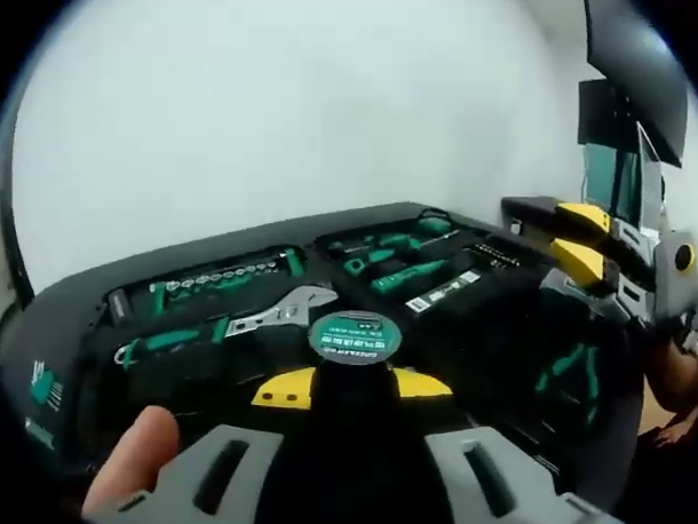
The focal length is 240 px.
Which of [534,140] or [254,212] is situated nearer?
[254,212]

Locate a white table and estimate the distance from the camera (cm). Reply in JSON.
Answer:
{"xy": [275, 116], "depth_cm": 43.7}

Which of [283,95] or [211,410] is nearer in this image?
[211,410]

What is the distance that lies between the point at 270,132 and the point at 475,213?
850 millimetres

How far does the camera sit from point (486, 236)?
35.3 centimetres

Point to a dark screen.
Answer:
[635, 46]

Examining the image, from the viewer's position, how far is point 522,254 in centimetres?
29.4

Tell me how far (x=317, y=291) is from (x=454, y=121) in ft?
2.573

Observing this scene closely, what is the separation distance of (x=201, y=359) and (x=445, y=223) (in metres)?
0.384

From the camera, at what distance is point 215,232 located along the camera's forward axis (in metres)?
0.475

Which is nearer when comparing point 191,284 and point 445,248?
point 191,284

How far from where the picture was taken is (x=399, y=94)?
545 mm

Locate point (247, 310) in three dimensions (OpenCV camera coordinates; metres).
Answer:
(-0.083, 0.039, 0.183)

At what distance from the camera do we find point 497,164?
0.867 meters

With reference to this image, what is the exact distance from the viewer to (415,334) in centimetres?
16.1

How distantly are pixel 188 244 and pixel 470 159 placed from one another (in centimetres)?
93.5

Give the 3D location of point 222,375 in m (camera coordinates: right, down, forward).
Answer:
(-0.078, 0.069, 0.122)

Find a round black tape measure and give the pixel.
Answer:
(354, 336)

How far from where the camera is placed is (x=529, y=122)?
2.956 ft

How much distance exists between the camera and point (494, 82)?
26.37 inches

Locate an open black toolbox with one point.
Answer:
[61, 332]

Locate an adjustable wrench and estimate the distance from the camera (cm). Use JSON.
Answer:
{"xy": [282, 309], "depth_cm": 18.6}
